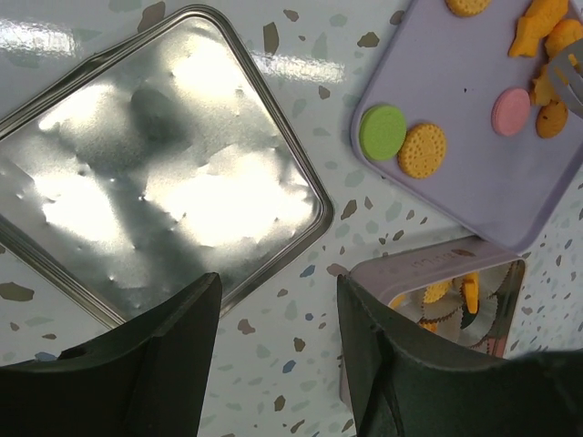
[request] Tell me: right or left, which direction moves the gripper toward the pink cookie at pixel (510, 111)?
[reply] right
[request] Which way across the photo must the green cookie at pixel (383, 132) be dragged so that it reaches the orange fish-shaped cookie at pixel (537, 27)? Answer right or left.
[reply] right
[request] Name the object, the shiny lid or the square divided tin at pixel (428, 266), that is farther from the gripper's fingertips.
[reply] the square divided tin
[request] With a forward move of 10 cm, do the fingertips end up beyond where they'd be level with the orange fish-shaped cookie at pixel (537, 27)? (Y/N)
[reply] N
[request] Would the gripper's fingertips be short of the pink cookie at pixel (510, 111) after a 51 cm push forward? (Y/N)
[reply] N
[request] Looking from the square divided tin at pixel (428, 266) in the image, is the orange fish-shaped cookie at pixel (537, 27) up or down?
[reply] up
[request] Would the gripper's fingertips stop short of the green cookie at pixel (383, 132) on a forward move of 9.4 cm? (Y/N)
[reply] Y
